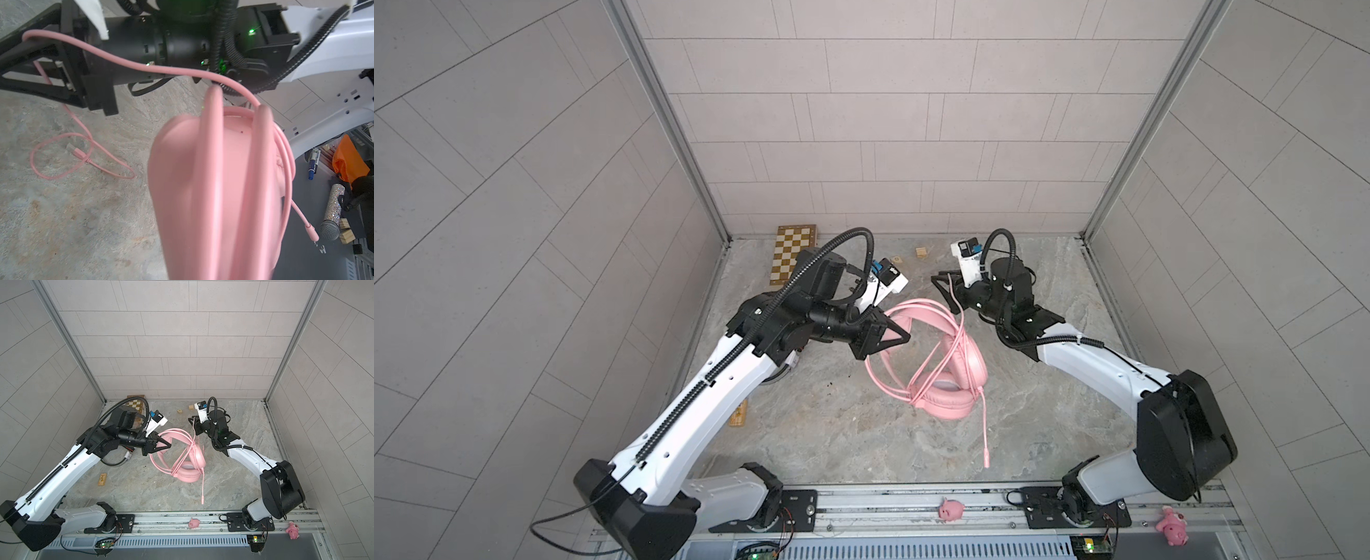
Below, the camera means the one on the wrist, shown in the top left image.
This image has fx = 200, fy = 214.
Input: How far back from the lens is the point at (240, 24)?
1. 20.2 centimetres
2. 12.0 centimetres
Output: 1.
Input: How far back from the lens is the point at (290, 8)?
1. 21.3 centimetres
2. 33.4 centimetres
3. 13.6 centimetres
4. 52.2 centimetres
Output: 1.
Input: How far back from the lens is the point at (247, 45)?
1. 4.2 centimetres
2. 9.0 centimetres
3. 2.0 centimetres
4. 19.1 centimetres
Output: 4.
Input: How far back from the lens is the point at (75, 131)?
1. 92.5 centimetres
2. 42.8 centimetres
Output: 2.
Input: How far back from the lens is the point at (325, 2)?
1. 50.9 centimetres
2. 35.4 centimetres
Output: 1.
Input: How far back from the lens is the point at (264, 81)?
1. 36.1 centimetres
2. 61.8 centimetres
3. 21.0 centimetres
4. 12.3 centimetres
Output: 3.
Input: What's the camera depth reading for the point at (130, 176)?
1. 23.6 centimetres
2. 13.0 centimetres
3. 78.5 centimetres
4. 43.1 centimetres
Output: 4.
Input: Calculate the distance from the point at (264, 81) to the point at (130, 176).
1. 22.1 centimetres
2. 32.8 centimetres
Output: 2.
